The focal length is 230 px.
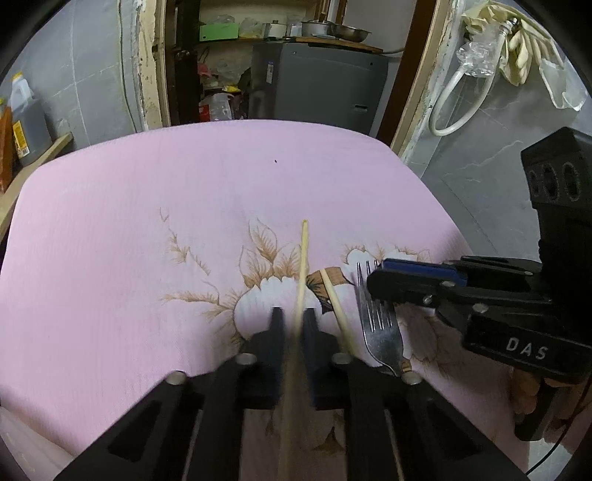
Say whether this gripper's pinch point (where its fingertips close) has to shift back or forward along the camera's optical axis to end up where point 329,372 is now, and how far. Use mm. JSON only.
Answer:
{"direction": "back", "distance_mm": 56}

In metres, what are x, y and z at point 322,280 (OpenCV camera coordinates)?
(0.019, 0.014, 0.144)

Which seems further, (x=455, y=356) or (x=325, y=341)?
(x=455, y=356)

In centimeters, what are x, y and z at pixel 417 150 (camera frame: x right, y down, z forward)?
(40.7, -34.9, 60.1)

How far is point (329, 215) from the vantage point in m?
0.176

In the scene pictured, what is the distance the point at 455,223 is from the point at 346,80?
2.236 feet

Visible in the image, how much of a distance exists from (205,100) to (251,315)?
145.6cm

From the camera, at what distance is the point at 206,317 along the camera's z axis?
0.120 m

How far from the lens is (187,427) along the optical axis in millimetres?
52

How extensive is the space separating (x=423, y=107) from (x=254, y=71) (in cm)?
85.5

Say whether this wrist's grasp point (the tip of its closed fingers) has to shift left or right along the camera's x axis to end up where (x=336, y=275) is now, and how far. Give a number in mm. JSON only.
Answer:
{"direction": "right", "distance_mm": 29}

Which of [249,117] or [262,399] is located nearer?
[262,399]

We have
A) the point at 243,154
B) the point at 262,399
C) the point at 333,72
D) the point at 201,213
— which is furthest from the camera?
the point at 333,72

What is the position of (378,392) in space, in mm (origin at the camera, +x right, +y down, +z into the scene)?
(27, 43, 60)

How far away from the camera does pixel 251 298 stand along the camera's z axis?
130mm

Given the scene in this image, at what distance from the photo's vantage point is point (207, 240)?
0.149 meters

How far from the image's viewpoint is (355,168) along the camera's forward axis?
0.213 meters

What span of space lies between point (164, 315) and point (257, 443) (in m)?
0.087

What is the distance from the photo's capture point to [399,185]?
0.692 feet

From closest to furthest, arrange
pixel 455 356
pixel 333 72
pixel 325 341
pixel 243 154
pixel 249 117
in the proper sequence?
pixel 325 341 < pixel 455 356 < pixel 243 154 < pixel 333 72 < pixel 249 117

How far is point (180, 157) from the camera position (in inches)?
6.98

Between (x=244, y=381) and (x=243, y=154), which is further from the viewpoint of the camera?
(x=243, y=154)

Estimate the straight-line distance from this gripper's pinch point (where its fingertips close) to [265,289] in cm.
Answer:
2.3

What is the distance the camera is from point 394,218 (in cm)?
18.4

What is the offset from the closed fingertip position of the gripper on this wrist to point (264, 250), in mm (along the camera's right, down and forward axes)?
(-18, -40, 21)

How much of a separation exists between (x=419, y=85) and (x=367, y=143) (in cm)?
48.6

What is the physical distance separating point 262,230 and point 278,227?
0.012 m
